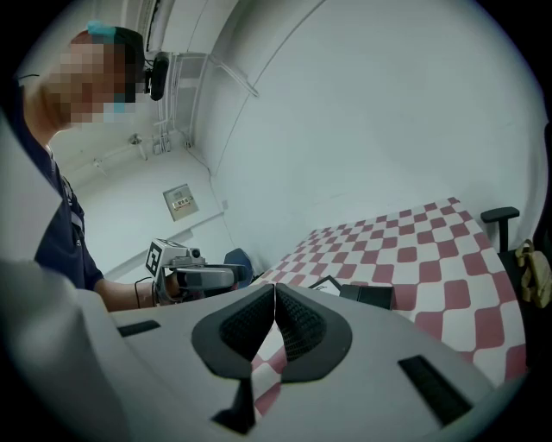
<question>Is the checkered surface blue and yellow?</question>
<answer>No, it's red and white</answer>
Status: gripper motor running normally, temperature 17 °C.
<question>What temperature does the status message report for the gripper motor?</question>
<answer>The gripper motor is at 17 °C.</answer>
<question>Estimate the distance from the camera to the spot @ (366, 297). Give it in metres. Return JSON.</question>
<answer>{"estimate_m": 0.21}</answer>
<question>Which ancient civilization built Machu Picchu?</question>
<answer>The Inca</answer>
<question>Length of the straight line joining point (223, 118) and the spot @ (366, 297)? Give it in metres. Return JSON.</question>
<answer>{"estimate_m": 1.96}</answer>
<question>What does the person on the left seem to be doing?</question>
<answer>Operating a hand-held gripper device</answer>
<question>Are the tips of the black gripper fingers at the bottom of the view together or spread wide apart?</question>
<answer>Together</answer>
